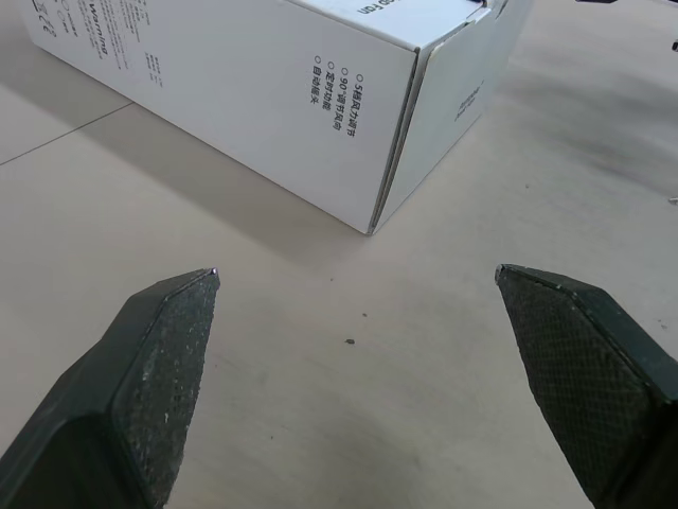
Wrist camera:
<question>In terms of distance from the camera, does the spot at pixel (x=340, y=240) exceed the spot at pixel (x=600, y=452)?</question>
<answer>Yes</answer>
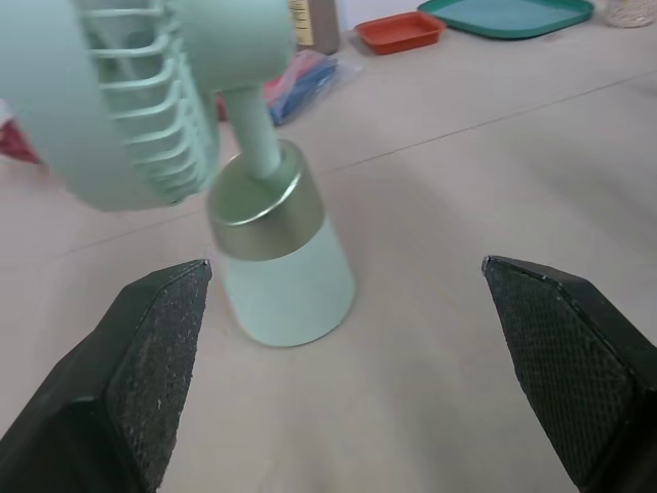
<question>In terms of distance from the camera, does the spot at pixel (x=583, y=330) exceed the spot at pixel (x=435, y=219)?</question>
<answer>No</answer>
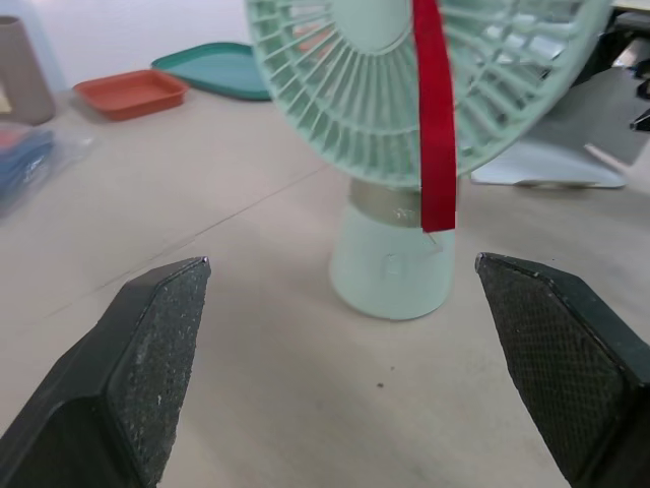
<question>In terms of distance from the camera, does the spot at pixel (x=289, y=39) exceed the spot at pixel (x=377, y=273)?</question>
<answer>No</answer>
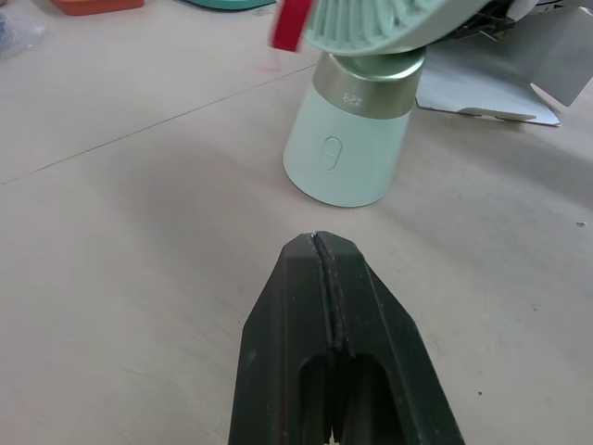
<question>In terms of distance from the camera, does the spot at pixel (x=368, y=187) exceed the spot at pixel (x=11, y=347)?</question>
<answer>Yes</answer>
